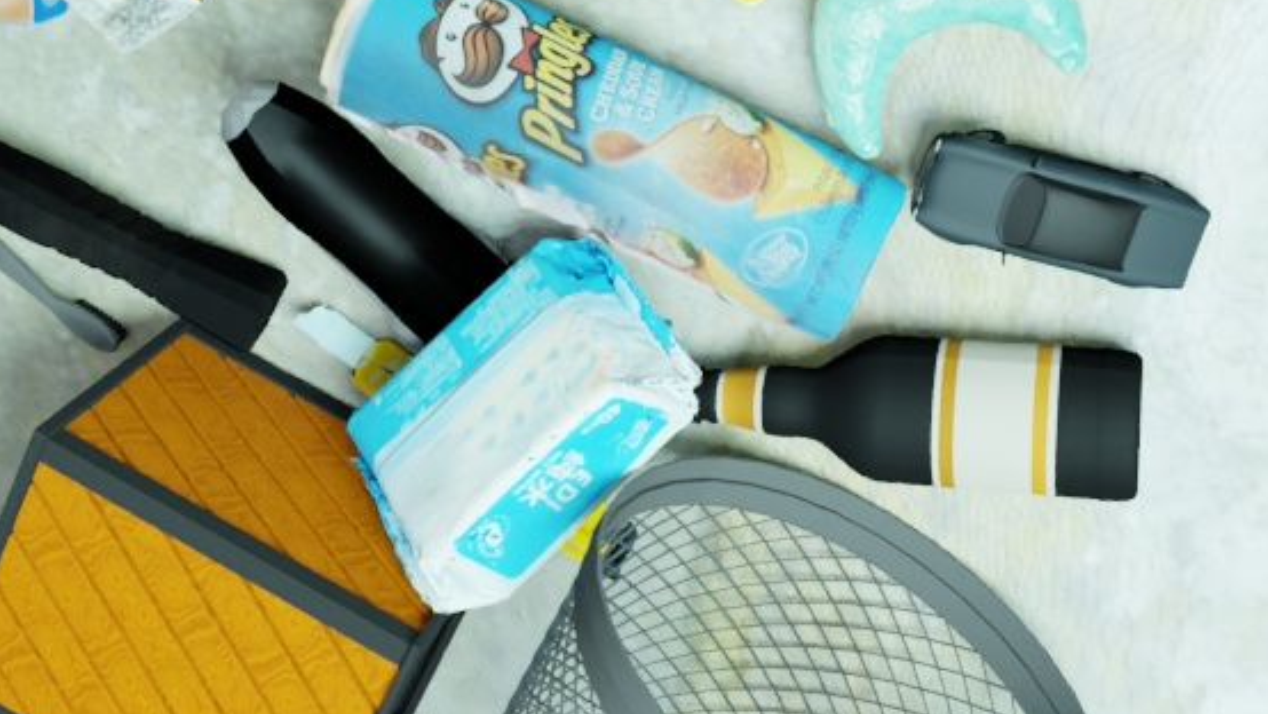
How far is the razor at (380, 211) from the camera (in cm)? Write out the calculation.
Edges: (236, 94), (468, 305)
Physical size parallel to the image plane ≈ 12.7 cm
Size in the image = √((468 - 236)² + (305 - 94)²) = 314 px
Focal length ≈ 2100 px
Distance = focal length × physical size / size in the image = 2100 × 12.7 / 314 = 84.9 cm
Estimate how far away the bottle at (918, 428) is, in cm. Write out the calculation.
Edges: (697, 394), (1141, 423)
Physical size parallel to the image plane ≈ 17.8 cm
Size in the image = √((1141 - 697)² + (423 - 394)²) = 445 px
Distance = focal length × physical size / size in the image = 2100 × 17.8 / 445 = 84.0 cm
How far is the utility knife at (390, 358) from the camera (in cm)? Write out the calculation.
Edges: (301, 310), (590, 532)
Physical size parallel to the image plane ≈ 15.8 cm
Size in the image = √((590 - 301)² + (532 - 310)²) = 364 px
Distance = focal length × physical size / size in the image = 2100 × 15.8 / 364 = 91.2 cm
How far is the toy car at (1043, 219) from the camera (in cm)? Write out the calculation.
Edges: (917, 170), (1197, 249)
Physical size parallel to the image plane ≈ 11.1 cm
Size in the image = √((1197 - 917)² + (249 - 170)²) = 291 px
Distance = focal length × physical size / size in the image = 2100 × 11.1 / 291 = 80.1 cm
